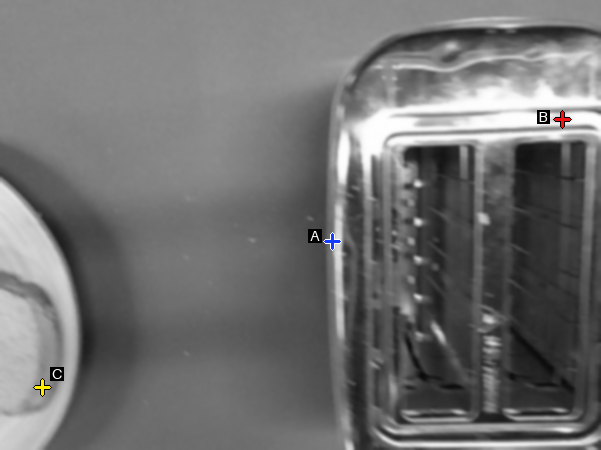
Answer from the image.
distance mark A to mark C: 28.1 cm
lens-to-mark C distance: 45.2 cm
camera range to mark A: 30.4 cm
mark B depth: 28.5 cm
